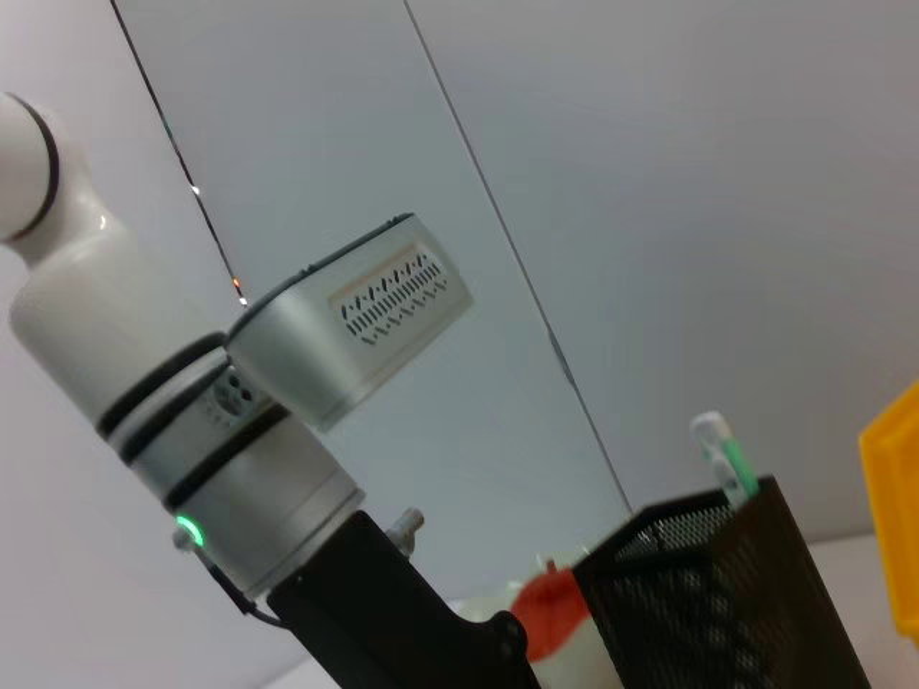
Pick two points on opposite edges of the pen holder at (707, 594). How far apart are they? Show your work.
Real size ~ 9.6 cm
Opposite edges: (615, 662), (816, 571)
Size in pixels = sqrt((816 - 615)**2 + (662 - 571)**2) = 221 px
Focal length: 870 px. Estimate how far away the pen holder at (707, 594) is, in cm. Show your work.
Distance = focal length * real size / size in pixels = 870 * 9.6 / 221 = 37.8 cm
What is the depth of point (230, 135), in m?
0.965
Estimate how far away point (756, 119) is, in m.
0.578
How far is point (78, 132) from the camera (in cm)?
97.2
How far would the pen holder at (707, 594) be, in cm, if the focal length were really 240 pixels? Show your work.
Distance = focal length * real size / size in pixels = 240 * 9.6 / 221 = 10.4 cm
